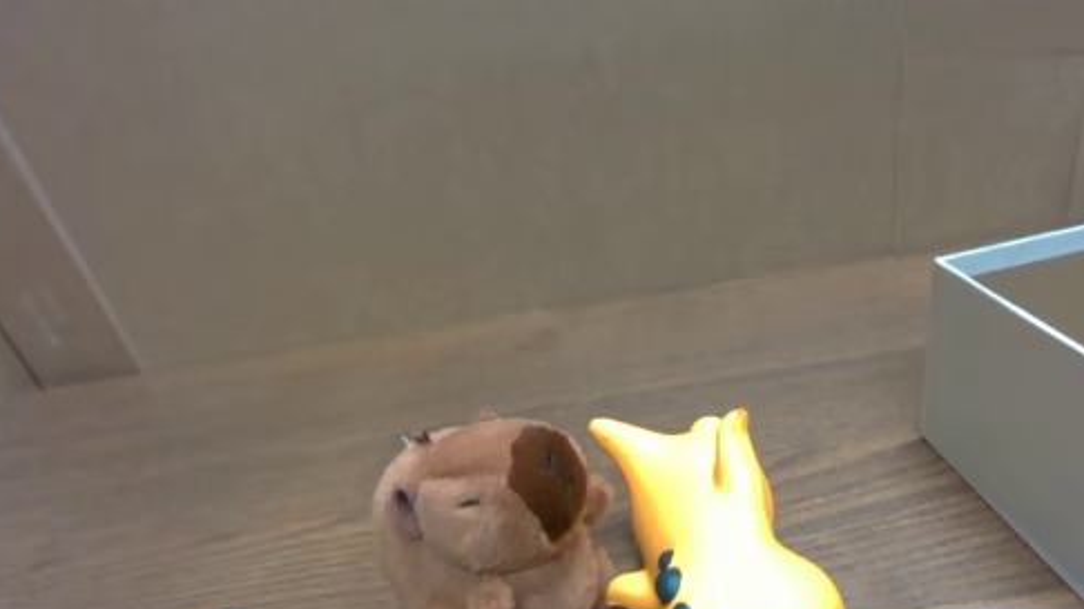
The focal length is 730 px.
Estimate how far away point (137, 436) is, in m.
0.536
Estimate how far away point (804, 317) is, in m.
0.529
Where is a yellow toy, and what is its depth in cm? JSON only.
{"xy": [743, 598], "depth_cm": 23.7}
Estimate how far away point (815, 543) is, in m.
0.334
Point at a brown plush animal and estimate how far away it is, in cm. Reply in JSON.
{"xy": [491, 503], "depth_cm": 24.5}
